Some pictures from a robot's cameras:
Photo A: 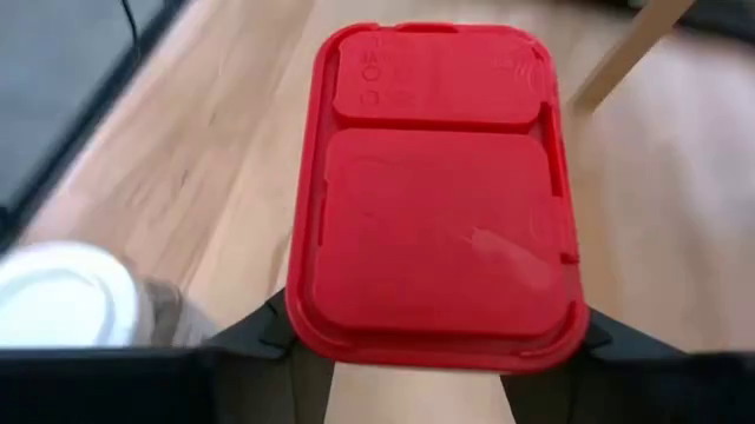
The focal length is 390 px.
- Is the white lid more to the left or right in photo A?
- Left.
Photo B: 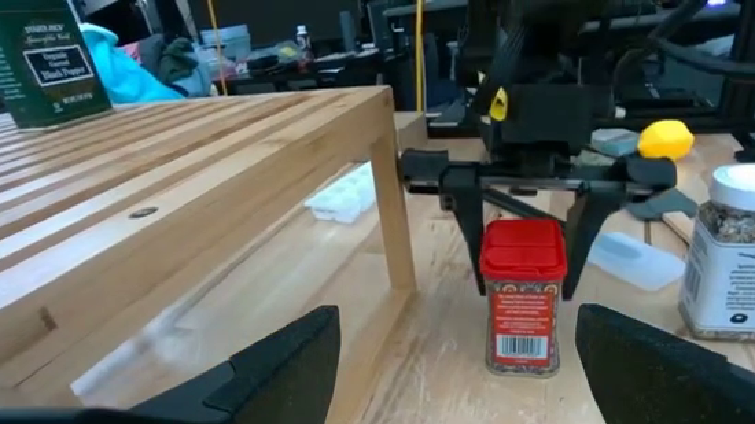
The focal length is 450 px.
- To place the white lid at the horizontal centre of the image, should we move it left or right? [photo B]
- Left.
